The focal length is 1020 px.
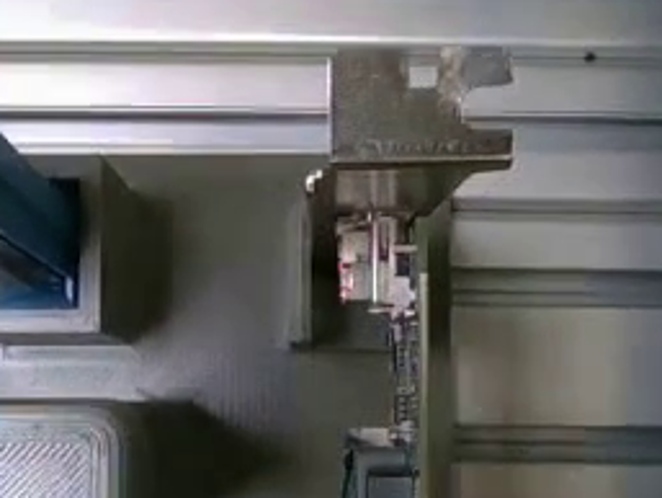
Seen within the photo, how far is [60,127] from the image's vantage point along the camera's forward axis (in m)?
0.265

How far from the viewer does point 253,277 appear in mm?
254

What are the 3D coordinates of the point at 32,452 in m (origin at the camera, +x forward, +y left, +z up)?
(0.107, 0.032, -0.022)

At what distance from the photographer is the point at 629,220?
0.865 ft

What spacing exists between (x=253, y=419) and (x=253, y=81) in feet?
0.286

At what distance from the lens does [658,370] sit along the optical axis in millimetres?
258

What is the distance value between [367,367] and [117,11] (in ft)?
0.371

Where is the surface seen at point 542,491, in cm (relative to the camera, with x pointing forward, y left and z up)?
(25.2, -5.3, -6.1)

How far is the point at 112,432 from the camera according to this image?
0.358 ft

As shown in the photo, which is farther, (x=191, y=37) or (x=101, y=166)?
(x=191, y=37)

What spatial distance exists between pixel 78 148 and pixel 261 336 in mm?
69

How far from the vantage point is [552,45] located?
0.888 feet

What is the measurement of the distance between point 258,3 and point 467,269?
8.8 cm

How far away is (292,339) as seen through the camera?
216 mm

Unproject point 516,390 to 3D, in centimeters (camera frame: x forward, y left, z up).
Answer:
(25.6, -4.7, -3.6)

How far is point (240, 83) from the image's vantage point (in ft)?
0.877

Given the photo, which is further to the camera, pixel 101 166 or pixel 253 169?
pixel 253 169

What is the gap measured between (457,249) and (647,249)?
4.9cm

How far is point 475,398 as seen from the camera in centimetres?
25.6
